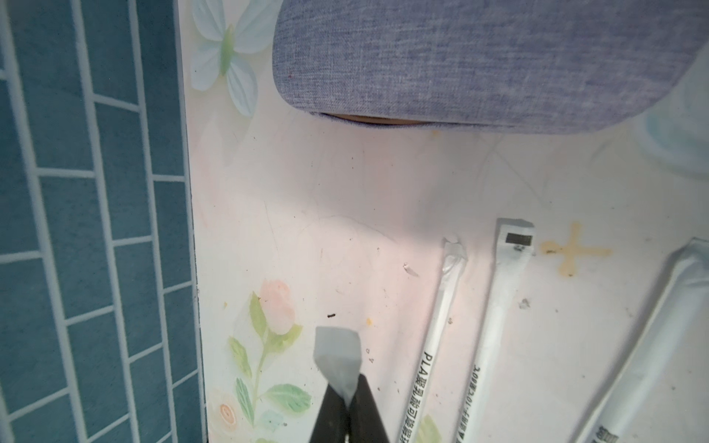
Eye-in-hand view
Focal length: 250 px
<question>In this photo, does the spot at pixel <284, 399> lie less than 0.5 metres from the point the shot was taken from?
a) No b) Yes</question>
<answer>b</answer>
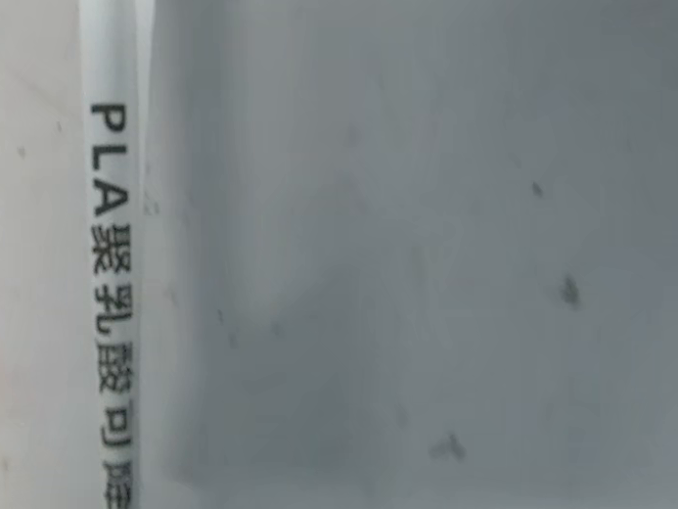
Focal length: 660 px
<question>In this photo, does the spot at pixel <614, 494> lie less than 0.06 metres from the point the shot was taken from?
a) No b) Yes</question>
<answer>a</answer>
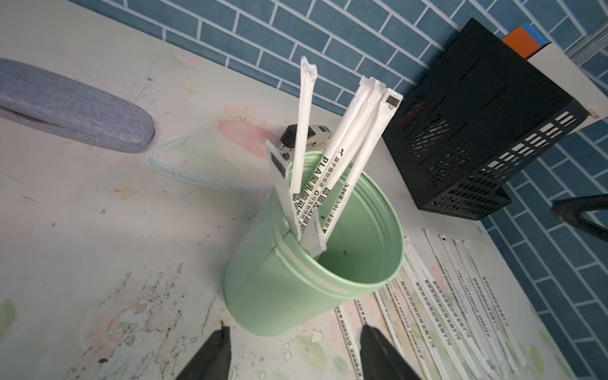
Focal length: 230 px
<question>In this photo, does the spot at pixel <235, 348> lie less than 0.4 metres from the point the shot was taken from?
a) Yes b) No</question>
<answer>a</answer>
